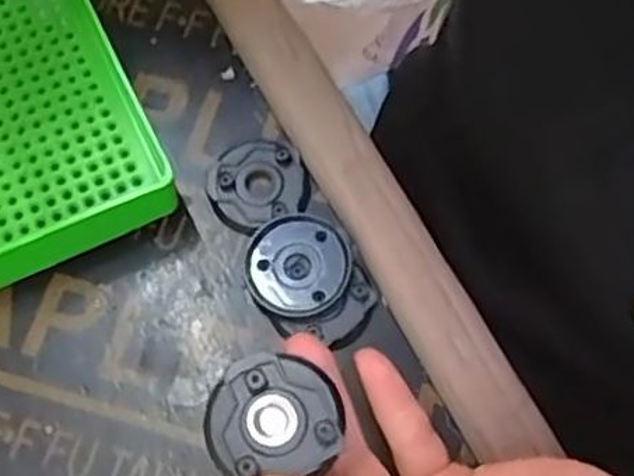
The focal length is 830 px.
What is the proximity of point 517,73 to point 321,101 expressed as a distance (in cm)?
9.9

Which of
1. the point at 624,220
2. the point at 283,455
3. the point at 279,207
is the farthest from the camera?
the point at 279,207

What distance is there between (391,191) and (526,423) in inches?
4.13

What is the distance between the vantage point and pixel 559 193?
29.3 cm

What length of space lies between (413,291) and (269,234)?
62 millimetres

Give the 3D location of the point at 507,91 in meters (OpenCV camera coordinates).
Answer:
(0.065, -0.050, 0.290)

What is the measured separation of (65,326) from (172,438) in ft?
0.206

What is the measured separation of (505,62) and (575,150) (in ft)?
0.124

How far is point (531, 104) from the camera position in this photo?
11.25 inches

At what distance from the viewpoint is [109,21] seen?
0.383 metres

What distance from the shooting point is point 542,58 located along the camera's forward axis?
27.6 cm

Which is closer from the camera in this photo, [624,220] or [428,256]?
[624,220]

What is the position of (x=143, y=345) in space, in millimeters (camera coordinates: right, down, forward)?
(-69, 43, 330)

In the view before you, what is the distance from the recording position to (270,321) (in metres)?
0.334

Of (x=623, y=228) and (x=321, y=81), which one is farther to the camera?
(x=321, y=81)

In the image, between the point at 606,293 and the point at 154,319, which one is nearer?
the point at 606,293

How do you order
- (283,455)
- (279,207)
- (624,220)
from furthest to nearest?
(279,207) > (624,220) > (283,455)

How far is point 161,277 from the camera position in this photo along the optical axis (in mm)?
340

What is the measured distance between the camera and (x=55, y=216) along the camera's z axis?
0.337m

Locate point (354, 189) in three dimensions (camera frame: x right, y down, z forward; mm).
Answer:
(15, -20, 342)

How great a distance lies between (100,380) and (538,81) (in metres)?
0.197

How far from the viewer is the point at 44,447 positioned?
313 mm

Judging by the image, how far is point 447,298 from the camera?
32.8cm
